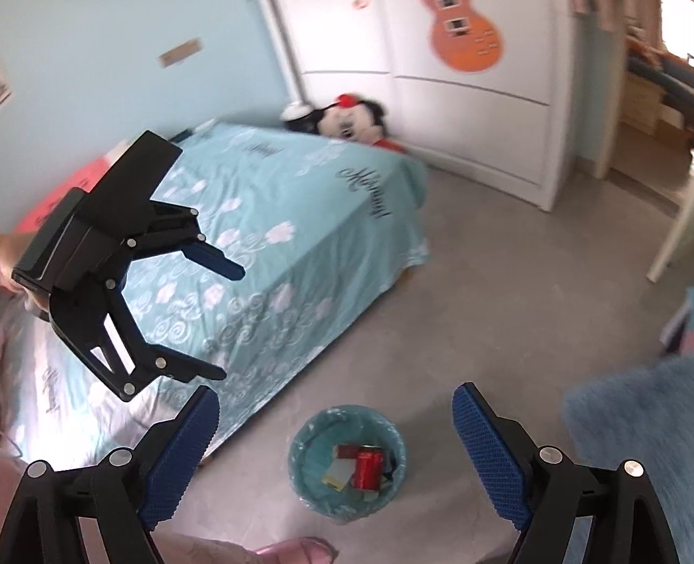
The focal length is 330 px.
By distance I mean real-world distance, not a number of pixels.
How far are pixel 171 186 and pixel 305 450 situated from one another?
3.697 ft

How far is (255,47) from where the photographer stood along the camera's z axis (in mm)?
1645

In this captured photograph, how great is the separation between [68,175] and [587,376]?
246.2cm

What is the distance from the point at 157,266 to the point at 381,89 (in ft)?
4.655

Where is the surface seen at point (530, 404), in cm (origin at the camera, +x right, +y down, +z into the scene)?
(54.0, 34.6, 80.7)

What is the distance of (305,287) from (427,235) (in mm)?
703

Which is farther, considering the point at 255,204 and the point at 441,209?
the point at 441,209

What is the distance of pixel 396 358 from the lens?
39.10 inches

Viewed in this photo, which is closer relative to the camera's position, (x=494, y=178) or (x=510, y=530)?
(x=510, y=530)

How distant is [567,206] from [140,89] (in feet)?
7.475

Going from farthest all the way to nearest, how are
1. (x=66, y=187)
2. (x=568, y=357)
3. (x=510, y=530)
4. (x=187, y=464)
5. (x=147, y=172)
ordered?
1. (x=66, y=187)
2. (x=568, y=357)
3. (x=510, y=530)
4. (x=147, y=172)
5. (x=187, y=464)

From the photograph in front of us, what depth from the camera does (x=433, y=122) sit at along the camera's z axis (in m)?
1.473

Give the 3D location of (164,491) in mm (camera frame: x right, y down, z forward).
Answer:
(-50, 57, 66)

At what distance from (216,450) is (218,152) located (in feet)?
3.840

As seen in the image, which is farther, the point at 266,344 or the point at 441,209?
the point at 441,209

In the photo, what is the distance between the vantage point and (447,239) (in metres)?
1.278

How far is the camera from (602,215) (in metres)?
1.216

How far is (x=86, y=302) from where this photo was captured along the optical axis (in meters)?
0.148

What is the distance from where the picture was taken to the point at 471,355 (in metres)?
0.952

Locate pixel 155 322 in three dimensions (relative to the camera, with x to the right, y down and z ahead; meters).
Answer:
(-0.462, 0.091, 0.697)

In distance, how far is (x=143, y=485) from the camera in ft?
0.196

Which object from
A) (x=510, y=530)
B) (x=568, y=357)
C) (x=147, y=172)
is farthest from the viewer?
(x=568, y=357)

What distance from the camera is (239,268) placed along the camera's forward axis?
26.8cm
